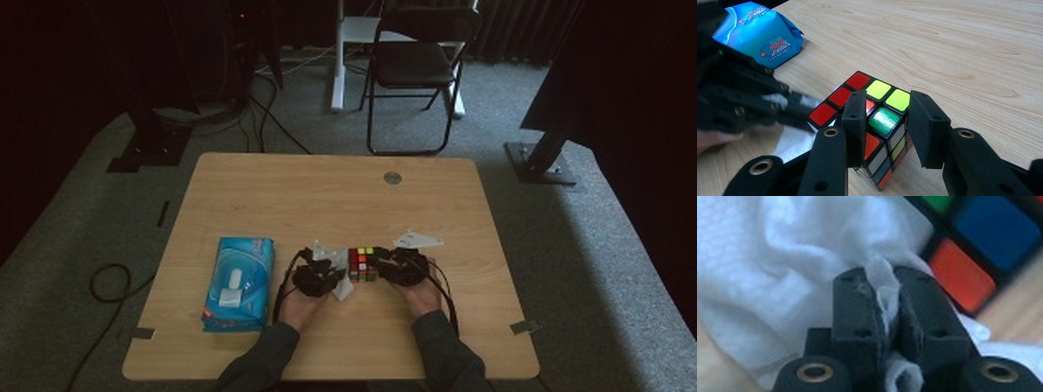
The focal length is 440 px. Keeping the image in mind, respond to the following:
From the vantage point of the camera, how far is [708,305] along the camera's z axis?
4.07 inches

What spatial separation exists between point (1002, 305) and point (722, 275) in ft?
0.272

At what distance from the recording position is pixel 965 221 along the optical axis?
0.090 metres

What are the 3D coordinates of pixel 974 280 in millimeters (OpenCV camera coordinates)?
(22, -3, 94)

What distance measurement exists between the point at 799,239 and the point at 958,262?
3.6 centimetres

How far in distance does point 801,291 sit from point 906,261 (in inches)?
0.94

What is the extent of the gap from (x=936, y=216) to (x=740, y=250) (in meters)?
0.047

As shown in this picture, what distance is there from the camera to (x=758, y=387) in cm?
10.3

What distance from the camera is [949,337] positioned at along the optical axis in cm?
7.4

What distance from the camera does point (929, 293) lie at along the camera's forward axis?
0.090 metres

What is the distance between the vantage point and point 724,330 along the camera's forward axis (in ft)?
0.338

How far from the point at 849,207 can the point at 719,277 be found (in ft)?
0.114

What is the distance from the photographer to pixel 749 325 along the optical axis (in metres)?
0.100

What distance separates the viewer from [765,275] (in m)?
0.100

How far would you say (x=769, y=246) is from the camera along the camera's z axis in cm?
9.9

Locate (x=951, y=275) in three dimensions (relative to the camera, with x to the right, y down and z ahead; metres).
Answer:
(0.018, -0.004, 0.096)

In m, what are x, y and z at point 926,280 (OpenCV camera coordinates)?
(0.012, -0.003, 0.094)

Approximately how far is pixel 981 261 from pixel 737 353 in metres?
0.060
